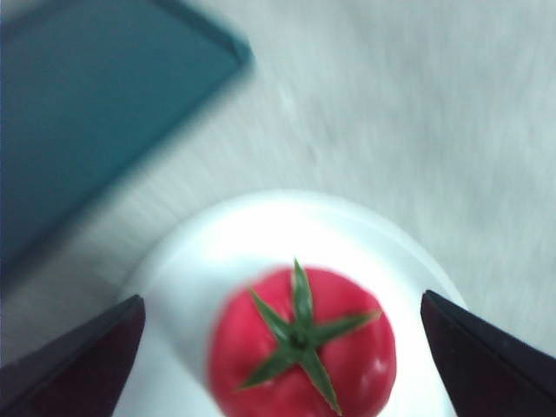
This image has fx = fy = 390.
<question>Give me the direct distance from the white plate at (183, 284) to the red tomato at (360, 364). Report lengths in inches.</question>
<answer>4 in</answer>
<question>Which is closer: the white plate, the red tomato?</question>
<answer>The red tomato</answer>
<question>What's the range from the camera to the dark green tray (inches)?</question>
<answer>11 in</answer>
